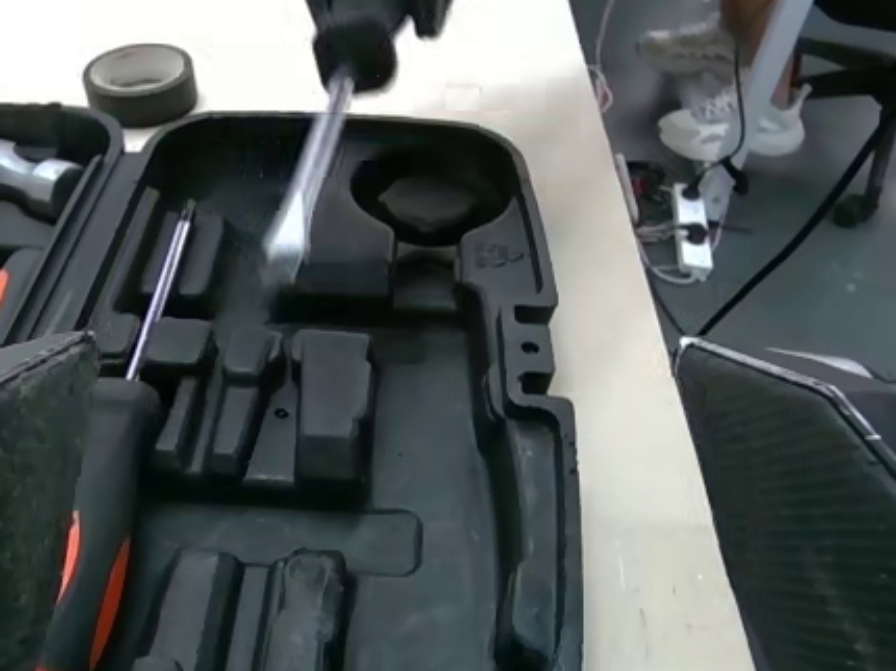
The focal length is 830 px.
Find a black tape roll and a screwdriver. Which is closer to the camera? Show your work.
Black tape roll: at (144, 86), depth: about 36.1 cm
Screwdriver: at (126, 405), depth: about 22.0 cm
Compare the depths: 22.0 < 36.1
Closer to the camera: screwdriver
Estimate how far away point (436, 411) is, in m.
0.247
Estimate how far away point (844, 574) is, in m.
0.068
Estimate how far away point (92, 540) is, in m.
0.197
